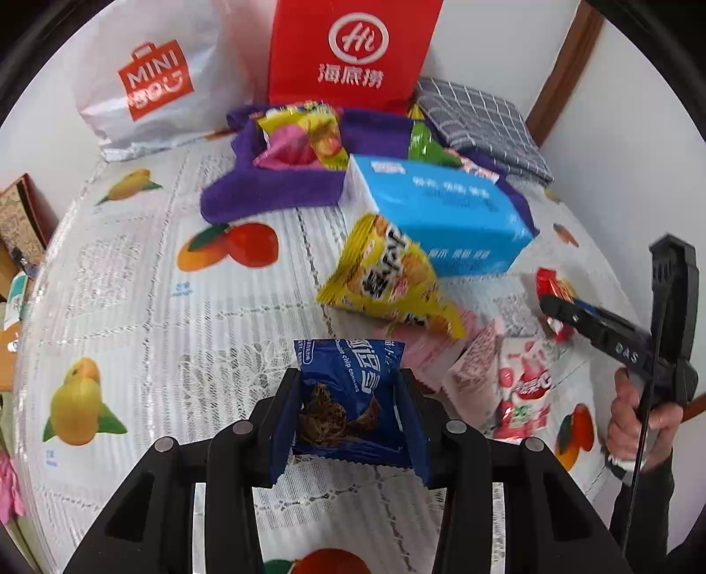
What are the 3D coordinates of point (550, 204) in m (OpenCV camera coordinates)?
(0.403, -0.201, 0.397)

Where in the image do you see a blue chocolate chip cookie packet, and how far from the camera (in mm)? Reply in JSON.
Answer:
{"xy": [353, 398], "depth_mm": 104}

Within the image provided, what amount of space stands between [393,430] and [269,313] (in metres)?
0.108

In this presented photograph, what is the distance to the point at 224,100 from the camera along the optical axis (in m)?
0.252

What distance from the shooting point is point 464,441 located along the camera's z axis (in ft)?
0.214

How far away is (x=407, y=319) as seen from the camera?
154 millimetres

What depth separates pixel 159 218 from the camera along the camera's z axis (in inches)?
7.69

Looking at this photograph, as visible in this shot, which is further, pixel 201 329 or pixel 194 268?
pixel 194 268

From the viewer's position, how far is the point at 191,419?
12.4 cm

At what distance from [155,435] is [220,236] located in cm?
15.4

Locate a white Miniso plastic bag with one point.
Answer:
[150,80]

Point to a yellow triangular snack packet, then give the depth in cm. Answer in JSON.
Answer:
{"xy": [388, 283], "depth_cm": 15.2}

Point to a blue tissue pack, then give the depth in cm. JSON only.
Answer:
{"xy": [441, 221], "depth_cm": 16.7}

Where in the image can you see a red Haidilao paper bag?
(353,49)

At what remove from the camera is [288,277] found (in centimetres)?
18.8

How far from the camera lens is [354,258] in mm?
154

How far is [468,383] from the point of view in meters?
0.137

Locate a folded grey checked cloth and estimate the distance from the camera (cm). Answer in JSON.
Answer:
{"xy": [481, 124], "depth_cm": 39.0}

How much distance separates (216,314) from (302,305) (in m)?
0.058

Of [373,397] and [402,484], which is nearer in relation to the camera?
[373,397]

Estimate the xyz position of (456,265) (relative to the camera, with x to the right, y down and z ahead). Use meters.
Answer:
(0.088, -0.033, 0.207)

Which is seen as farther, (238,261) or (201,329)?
(238,261)

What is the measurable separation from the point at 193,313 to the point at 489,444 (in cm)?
17.5
